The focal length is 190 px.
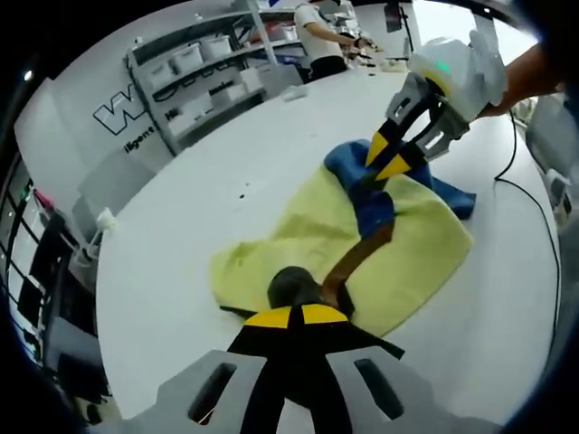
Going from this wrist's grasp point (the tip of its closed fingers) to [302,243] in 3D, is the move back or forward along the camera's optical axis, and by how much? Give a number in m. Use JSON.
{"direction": "forward", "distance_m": 0.083}

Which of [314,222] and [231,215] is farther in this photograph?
[231,215]

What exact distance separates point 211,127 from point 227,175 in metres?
2.216

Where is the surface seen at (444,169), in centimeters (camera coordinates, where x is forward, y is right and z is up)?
(24.2, 25.6, 7.9)

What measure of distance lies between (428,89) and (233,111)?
267.5 cm

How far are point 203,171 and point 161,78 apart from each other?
65.36 inches

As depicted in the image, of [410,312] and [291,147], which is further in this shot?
[291,147]

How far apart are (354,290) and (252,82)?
7.913ft

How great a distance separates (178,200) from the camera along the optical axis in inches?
16.09

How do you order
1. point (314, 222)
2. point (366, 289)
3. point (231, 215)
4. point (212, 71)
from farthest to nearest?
point (212, 71) > point (231, 215) > point (314, 222) > point (366, 289)

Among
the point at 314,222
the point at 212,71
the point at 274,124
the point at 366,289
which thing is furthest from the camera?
the point at 212,71

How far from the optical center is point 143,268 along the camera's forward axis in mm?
283

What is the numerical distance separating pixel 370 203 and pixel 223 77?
2.822 meters

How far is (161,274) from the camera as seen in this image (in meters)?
0.260

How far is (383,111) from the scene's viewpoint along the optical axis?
444 mm

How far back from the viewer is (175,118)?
1430 millimetres

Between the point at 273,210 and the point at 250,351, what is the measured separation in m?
0.233

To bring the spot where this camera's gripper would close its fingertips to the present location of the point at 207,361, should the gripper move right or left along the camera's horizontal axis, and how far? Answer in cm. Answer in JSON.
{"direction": "left", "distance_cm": 2.8}

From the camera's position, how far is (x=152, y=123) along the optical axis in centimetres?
162.5

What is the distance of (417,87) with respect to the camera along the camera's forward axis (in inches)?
5.21

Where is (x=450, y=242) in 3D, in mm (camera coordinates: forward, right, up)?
(158, 175, -29)

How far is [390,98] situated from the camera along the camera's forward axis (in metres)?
0.525

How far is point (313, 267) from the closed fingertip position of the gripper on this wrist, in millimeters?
75

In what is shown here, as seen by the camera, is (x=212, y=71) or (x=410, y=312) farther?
(x=212, y=71)

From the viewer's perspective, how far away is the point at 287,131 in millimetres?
487

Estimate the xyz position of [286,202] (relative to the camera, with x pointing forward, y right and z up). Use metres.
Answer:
(0.289, -0.010, 0.022)

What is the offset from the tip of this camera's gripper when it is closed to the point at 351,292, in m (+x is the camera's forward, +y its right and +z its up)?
(0.048, 0.060, -0.024)
